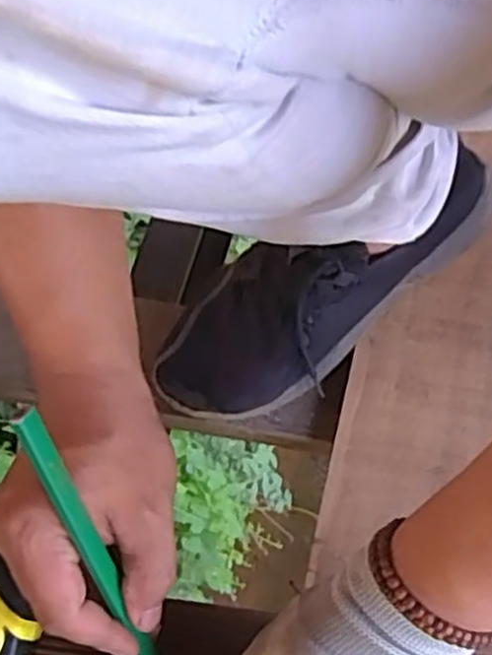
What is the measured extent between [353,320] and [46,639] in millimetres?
265

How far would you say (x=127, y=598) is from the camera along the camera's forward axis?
330 mm

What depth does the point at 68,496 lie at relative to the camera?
313 mm

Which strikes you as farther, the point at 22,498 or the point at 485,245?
the point at 485,245

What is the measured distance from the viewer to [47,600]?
31.7 centimetres

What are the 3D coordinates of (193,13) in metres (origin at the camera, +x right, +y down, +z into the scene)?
(-0.011, -0.072, 0.200)

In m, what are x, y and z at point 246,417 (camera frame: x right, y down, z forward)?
(0.000, 0.060, 0.502)

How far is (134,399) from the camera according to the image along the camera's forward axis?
357 mm

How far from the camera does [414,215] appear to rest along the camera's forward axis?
1.470 ft

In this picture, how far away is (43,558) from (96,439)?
2.12 inches

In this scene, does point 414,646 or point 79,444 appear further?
point 79,444

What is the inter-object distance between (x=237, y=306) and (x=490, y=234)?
0.188 metres

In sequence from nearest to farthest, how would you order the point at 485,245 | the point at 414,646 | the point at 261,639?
the point at 414,646 → the point at 261,639 → the point at 485,245

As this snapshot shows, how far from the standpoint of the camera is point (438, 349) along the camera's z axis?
0.508m

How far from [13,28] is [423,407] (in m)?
0.359

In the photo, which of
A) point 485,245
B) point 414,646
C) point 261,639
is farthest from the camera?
point 485,245

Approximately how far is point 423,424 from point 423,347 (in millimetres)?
59

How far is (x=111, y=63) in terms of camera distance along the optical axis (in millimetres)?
194

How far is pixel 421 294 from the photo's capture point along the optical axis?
0.535 meters

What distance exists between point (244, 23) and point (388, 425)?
1.032ft

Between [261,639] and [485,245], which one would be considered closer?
[261,639]

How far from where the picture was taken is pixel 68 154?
221mm

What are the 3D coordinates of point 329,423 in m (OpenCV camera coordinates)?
(0.055, 0.063, 0.499)
